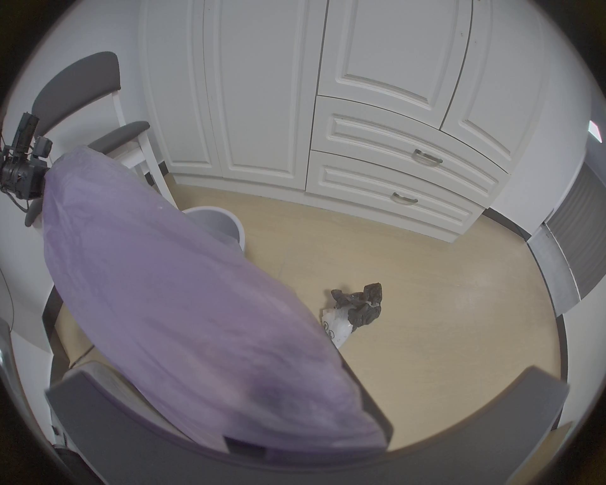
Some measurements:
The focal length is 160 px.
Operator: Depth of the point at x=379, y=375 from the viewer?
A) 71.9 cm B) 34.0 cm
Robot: B)
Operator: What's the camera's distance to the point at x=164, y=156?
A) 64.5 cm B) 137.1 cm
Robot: A)
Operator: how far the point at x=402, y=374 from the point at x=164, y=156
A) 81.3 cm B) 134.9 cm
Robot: B)
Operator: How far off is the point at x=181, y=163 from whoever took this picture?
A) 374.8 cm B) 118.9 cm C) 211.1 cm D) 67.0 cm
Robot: D)
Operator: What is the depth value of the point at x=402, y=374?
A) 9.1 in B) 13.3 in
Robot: B)
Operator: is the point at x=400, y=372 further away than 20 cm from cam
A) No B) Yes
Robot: B)
